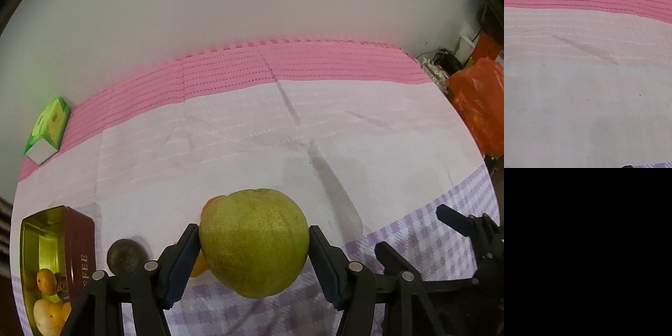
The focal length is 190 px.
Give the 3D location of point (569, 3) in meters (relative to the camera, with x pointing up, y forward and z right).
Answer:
(0.136, 0.300, -0.024)

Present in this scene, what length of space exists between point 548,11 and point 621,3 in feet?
0.473

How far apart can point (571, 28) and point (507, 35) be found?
87 millimetres

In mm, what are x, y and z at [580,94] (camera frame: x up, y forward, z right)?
(-10, 188, -7)

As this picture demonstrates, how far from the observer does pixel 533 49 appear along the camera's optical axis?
0.215 metres

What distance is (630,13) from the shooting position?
0.315m

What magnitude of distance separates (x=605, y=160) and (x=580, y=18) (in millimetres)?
204

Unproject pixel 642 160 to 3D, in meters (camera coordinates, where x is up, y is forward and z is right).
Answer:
(-0.067, 0.159, 0.053)

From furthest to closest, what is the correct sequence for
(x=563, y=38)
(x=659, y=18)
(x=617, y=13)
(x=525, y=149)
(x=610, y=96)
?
1. (x=659, y=18)
2. (x=617, y=13)
3. (x=563, y=38)
4. (x=610, y=96)
5. (x=525, y=149)

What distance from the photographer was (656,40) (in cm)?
28.1

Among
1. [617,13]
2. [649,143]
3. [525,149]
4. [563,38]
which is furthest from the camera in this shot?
[617,13]

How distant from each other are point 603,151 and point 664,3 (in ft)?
1.194

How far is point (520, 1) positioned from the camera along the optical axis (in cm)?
28.5

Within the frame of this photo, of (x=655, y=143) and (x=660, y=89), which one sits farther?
(x=660, y=89)

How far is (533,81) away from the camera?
0.186 meters

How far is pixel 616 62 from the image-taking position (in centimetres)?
22.8

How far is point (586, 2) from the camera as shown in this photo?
311 mm

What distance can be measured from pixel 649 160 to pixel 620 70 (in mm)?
106

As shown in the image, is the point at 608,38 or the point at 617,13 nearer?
the point at 608,38

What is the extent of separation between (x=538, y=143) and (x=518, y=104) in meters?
0.042

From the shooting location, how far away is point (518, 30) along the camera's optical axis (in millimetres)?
232

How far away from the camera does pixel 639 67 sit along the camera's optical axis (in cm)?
23.2
